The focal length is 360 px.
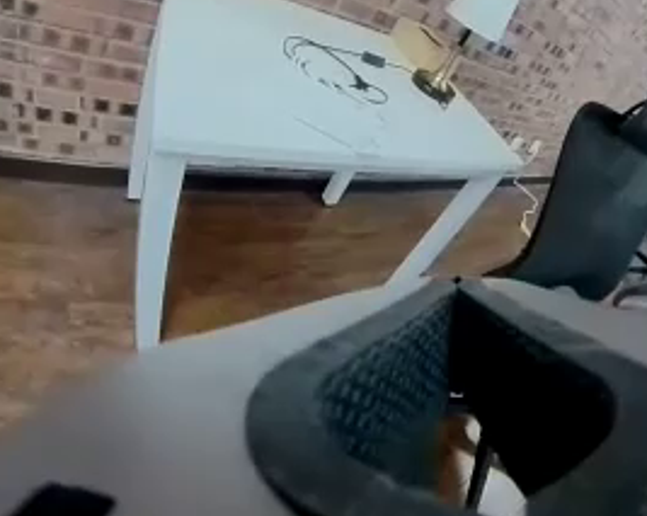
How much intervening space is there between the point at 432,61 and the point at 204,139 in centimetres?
72.3

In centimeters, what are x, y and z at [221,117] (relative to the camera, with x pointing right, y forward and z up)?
(-14.4, 48.4, 17.7)

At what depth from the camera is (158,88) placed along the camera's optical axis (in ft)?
1.52

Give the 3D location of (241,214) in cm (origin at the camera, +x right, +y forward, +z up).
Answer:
(-29.6, 138.8, 14.6)

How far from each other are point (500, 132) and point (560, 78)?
0.46 meters

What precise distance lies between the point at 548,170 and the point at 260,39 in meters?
2.51

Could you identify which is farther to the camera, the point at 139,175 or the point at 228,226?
the point at 228,226

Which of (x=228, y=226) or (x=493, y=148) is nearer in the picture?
(x=493, y=148)

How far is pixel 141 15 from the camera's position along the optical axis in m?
0.78

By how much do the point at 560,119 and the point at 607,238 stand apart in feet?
4.81

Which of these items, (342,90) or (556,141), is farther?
(556,141)

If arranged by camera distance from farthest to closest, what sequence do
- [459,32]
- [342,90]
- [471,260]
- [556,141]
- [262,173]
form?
[556,141] → [471,260] → [262,173] → [459,32] → [342,90]

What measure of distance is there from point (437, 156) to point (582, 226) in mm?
449

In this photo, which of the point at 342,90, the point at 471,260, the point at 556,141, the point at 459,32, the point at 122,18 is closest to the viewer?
the point at 342,90

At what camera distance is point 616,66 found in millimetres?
1554

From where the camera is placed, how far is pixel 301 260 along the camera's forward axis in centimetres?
138.0

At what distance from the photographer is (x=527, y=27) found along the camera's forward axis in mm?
1117

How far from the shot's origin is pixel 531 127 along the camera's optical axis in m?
1.77

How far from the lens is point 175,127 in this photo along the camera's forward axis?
1.450 ft

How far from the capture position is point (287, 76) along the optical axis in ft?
2.00

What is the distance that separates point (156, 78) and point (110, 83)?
2.017 ft

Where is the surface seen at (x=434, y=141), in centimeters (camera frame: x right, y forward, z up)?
(21.6, 68.6, 22.4)

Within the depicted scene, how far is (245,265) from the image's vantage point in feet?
4.23
